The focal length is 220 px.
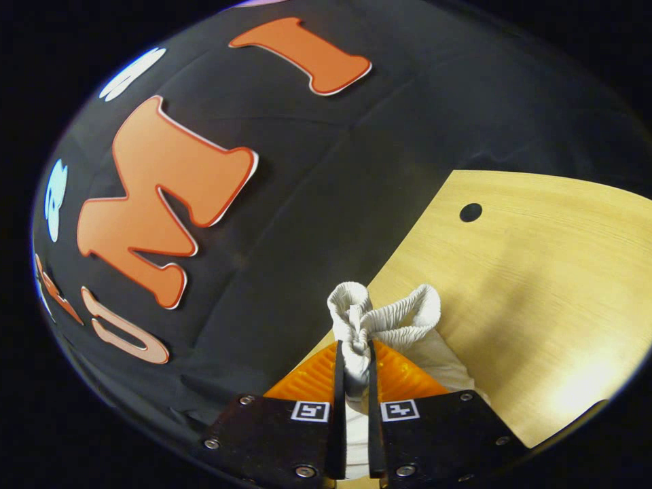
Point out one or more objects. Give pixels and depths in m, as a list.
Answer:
- ribbed white waistband [390,316]: 0.155 m

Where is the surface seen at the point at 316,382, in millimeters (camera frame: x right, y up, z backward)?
(-7, -72, -82)

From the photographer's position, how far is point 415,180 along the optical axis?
44.3 cm

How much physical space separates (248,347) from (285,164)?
47.8 cm

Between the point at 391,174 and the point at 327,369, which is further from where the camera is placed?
the point at 391,174

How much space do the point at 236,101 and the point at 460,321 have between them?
0.55 m

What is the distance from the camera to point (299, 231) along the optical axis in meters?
0.41

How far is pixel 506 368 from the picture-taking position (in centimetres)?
15.7

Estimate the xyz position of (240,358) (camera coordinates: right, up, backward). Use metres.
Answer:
(-0.237, -0.336, -0.472)

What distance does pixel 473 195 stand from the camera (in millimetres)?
371

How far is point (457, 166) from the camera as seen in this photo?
45.7cm

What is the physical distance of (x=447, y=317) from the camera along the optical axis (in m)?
0.29

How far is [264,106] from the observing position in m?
0.29

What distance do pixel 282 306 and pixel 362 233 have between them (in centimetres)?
25.2

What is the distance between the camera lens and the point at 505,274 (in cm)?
24.1

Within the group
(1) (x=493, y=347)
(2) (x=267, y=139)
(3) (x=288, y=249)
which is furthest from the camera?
(3) (x=288, y=249)

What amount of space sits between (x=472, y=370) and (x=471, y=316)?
0.10 meters

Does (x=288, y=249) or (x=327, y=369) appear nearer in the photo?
(x=327, y=369)
